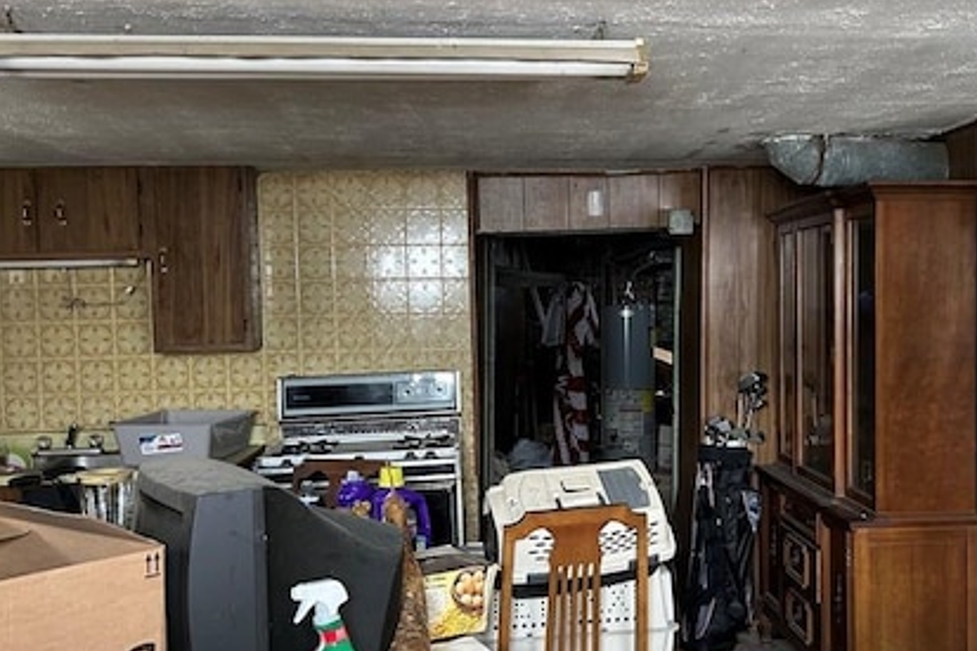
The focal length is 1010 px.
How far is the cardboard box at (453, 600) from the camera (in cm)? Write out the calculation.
Edge pixels: (450, 547), (450, 639)
Physical size ~ 20.0 cm
Size in the image = 639 - 547 = 92 px
Distance = focal length * physical size / size in the image = 1010 * 20.0 / 92 = 219.6 cm
